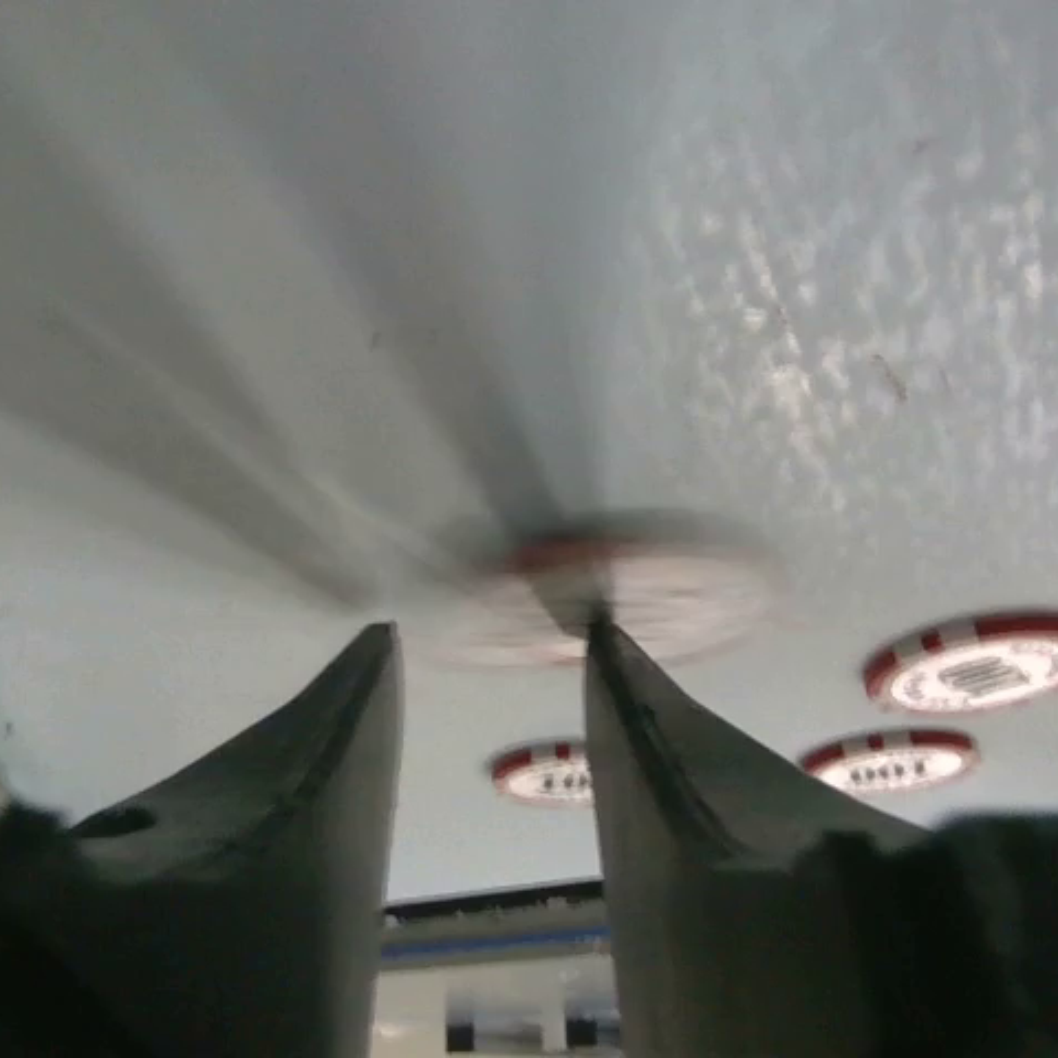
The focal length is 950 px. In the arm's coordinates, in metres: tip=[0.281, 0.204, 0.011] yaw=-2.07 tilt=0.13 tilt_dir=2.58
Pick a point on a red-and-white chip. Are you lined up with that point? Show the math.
Red-and-white chip: at (984, 662)
Going straight down, the gripper lands at: (490, 620)
Gap right in the picture ≈ 0.085 m
Gap up in the picture ≈ -0.016 m
Picture right, in the arm's axes = (cos(yaw), sin(yaw)) = (cos(-2.07), sin(-2.07)) = (-0.479, -0.878)
Picture up, in the arm's axes = (-sin(yaw), cos(yaw)) = (0.878, -0.479)
Move = gap right * picture right + gap up * picture up = 0.085 * (-0.479, -0.878) + (-0.016) * (0.878, -0.479) = (-0.055, -0.067) m
New position = tip + move = (0.281, 0.204) + (-0.055, -0.067) = (0.226, 0.137) m
Distance to move = sqrt((-0.055)^2 + (-0.067)^2) = 0.087 m
Lined up (within 0.02 m)? 0.087 >= 0.02, so no
